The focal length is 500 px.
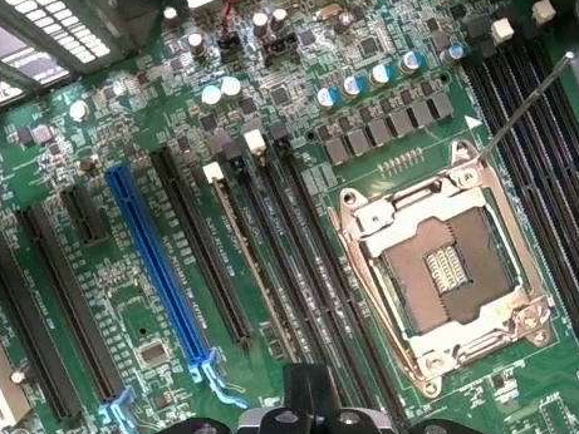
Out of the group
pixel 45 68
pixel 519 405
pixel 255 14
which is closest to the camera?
pixel 45 68

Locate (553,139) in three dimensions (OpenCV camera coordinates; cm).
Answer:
(11.9, -3.5, 22.5)

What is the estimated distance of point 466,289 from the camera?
228 mm

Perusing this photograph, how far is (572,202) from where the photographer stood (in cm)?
22.8

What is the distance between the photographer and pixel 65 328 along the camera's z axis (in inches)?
8.32

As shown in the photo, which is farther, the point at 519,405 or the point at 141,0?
the point at 519,405

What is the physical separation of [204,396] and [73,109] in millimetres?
139

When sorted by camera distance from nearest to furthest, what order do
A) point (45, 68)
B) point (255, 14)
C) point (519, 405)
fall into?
point (45, 68) → point (255, 14) → point (519, 405)

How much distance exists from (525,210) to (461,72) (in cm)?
7.0

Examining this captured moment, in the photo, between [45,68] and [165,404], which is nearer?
[45,68]

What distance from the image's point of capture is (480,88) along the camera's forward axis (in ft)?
0.722

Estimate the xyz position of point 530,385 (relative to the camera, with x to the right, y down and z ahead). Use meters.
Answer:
(0.112, 0.078, 0.236)

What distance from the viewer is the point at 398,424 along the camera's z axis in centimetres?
22.7

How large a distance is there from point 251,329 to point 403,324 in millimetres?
68

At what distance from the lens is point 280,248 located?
0.218 m

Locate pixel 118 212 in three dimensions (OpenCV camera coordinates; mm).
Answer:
(-75, -2, 215)

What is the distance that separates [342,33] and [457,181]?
8.4 cm

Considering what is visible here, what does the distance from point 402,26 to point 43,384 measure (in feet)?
0.727

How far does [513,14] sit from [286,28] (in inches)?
4.00

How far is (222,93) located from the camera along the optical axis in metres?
0.210

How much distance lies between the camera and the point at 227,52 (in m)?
0.213

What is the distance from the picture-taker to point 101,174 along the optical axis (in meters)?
0.213

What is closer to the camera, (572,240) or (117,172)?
(117,172)
